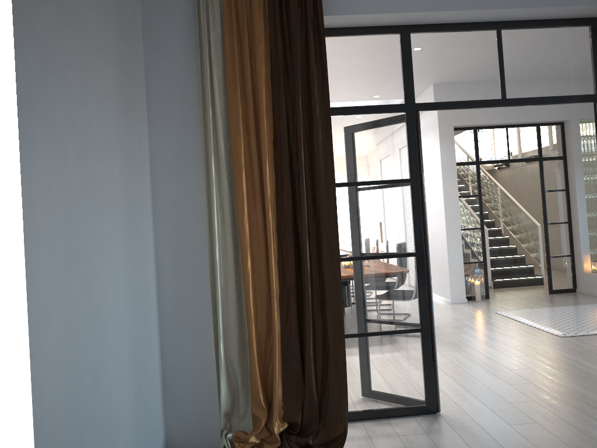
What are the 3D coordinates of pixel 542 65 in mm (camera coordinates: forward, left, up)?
(3684, -1739, 1036)

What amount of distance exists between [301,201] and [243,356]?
1.03 meters

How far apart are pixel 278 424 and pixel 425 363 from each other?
1.11 m

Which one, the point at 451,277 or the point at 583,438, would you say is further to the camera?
the point at 451,277

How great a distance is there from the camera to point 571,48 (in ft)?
12.1

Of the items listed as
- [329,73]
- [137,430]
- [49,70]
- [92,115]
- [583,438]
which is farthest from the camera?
[329,73]

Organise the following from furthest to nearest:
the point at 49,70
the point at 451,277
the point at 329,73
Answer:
the point at 451,277
the point at 329,73
the point at 49,70

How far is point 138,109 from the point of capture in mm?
3042

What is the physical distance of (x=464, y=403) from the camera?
3.70 metres

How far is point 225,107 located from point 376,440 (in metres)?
2.28

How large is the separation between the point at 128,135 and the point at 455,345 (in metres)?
4.04

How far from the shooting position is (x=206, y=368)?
10.7ft

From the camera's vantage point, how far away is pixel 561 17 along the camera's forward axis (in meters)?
3.66

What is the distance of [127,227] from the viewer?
265 cm

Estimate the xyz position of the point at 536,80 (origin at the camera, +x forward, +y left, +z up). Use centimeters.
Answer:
(368, -169, 93)

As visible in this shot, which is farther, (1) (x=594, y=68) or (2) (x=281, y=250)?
(1) (x=594, y=68)

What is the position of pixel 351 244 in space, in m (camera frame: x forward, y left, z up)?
(3.56, -0.37, -0.23)

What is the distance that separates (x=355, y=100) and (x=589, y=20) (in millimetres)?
1799

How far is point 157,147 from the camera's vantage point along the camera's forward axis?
3273mm

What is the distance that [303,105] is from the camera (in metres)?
3.25

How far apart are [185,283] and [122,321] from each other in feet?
2.73

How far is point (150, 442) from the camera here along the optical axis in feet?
9.29

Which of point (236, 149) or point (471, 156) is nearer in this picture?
point (236, 149)
